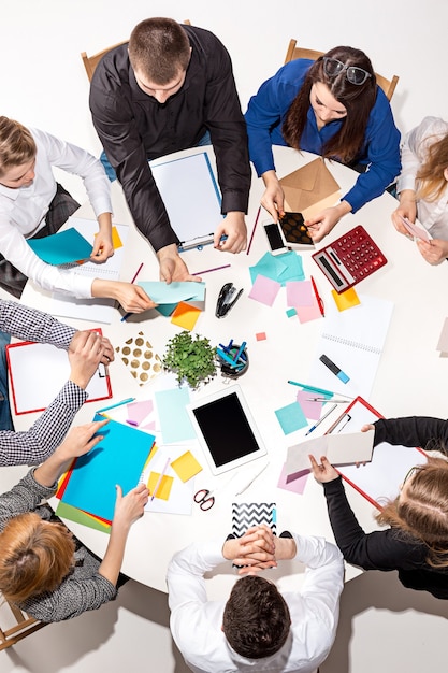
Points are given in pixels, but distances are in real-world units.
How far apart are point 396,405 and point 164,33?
138 cm

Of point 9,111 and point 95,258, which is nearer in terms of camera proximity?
point 95,258

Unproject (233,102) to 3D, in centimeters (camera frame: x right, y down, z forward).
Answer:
(4, -88, 220)

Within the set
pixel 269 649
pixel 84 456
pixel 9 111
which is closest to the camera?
pixel 269 649

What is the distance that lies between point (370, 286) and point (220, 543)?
0.98 m

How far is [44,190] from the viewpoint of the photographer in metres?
2.28

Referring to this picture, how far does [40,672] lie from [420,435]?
1853mm

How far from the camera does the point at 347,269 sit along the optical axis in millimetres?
2010

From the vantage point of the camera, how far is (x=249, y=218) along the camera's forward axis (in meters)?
2.10

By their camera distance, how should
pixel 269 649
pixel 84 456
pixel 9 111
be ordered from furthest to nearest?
pixel 9 111, pixel 84 456, pixel 269 649

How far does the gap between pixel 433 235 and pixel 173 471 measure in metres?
1.34

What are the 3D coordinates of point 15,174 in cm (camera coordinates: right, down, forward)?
(-71, -55, 199)

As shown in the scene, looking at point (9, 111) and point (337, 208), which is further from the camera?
point (9, 111)

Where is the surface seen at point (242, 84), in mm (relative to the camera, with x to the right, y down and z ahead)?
(100, -1380, 3195)

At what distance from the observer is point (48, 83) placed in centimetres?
319

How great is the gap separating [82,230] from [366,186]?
1.03 metres

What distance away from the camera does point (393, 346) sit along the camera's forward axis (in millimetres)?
1954

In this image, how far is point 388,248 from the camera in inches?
80.7

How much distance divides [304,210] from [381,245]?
1.01 ft

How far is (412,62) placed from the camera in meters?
3.23

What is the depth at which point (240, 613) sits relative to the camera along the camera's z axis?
1545 mm

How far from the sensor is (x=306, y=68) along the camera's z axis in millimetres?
2127
